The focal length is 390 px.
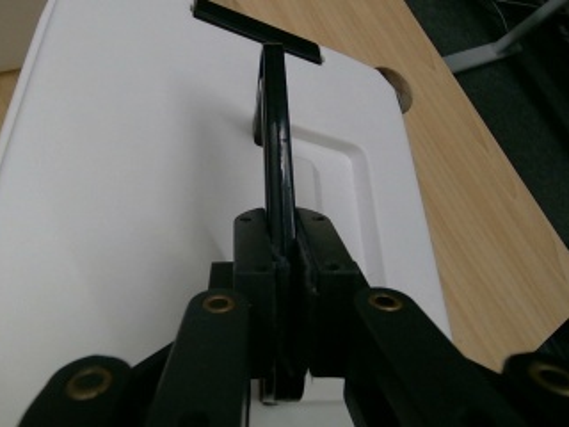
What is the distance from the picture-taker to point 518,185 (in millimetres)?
391

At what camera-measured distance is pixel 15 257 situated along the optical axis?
0.334ft

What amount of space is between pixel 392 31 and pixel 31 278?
390mm

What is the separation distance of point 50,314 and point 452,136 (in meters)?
0.368

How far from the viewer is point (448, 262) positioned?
33.1 centimetres

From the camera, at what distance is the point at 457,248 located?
339 mm

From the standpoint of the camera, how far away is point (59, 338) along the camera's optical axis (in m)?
0.097

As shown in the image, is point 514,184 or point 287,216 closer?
point 287,216

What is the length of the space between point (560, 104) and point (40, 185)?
1.859 metres

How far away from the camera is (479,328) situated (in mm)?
324

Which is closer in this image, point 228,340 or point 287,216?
point 228,340

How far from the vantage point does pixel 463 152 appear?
14.82 inches

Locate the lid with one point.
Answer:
[139,178]

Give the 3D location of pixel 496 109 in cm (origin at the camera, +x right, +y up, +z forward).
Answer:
(72.5, 35.8, 140.1)

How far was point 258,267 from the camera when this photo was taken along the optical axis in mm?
81

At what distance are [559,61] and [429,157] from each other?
66.11 inches

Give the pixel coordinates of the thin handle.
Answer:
(274, 134)

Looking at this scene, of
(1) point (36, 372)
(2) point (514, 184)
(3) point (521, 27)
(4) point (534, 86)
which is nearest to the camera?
(1) point (36, 372)

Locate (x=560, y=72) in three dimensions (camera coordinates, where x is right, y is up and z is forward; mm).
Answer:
(1070, 552, 1613)
